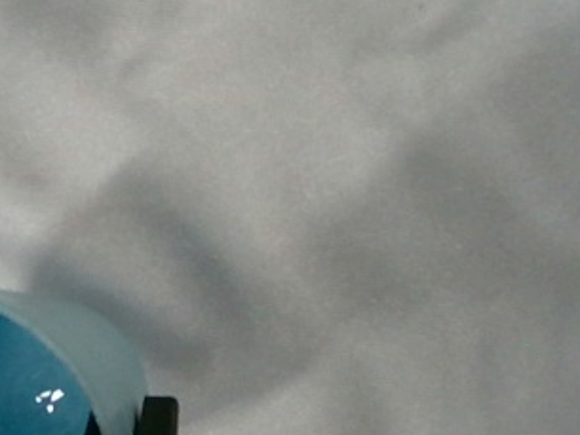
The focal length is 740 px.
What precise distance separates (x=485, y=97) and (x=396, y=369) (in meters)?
0.085

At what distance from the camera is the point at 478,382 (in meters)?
0.227

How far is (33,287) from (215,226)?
0.058 m

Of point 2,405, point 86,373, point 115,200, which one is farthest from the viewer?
point 115,200

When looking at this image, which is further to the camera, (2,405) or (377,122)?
(377,122)

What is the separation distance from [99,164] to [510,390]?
0.451 ft

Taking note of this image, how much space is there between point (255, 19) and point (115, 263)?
8.5 cm

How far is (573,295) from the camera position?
23.0 centimetres

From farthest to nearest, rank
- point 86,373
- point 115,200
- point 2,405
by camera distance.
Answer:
point 115,200 > point 2,405 > point 86,373

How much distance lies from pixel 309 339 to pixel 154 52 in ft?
0.320

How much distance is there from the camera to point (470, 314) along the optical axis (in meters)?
0.227

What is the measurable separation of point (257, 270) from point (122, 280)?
4.0 centimetres

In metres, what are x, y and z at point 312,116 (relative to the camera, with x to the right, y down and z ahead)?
(0.006, -0.030, 0.224)

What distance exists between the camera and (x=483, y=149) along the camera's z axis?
0.229 m

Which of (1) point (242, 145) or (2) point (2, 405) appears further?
(1) point (242, 145)

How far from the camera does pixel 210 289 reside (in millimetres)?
220

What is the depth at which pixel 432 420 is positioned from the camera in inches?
8.87

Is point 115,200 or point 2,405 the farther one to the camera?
point 115,200

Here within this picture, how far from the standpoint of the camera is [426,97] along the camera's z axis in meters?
0.227

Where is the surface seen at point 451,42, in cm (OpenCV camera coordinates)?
(4.8, -5.3, 22.8)

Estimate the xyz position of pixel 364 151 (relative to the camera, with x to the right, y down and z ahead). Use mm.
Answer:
(21, -20, 225)

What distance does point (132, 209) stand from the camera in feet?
0.714

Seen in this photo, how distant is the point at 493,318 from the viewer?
22.8 cm
